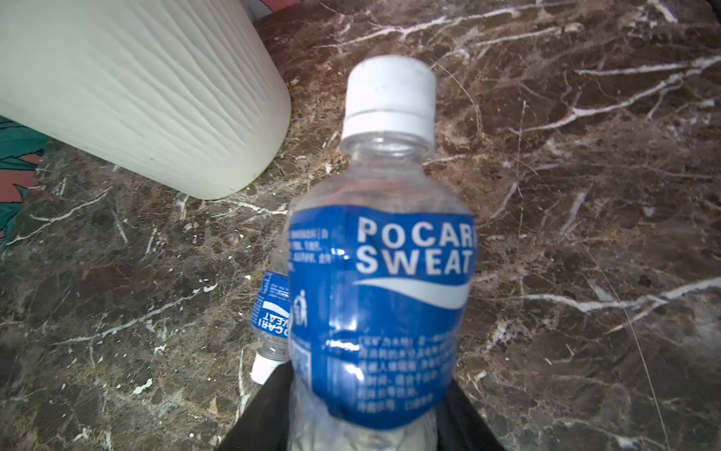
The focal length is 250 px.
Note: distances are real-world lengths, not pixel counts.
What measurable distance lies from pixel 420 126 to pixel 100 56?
24.5cm

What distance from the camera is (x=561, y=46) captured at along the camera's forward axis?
0.892ft

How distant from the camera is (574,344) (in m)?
0.20

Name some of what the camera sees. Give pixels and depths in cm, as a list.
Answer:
- held bottle (380, 280): 5.9 cm

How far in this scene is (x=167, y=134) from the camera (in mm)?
244

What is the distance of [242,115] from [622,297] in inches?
15.28

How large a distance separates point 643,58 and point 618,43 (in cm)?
2.7

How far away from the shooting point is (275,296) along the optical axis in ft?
0.71

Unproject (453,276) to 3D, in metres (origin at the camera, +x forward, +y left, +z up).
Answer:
(0.064, -0.024, -0.010)

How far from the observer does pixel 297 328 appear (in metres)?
0.07

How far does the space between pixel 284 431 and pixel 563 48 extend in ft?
1.29

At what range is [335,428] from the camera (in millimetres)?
62

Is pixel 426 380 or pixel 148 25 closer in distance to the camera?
pixel 426 380

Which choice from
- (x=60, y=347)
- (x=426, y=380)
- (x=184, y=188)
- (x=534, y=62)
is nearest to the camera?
(x=426, y=380)

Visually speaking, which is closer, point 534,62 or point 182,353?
point 534,62

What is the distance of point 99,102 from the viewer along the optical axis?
0.20 m

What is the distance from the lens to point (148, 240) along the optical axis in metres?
0.38

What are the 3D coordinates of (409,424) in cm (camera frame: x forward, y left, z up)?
(6.2, -1.3, -4.4)
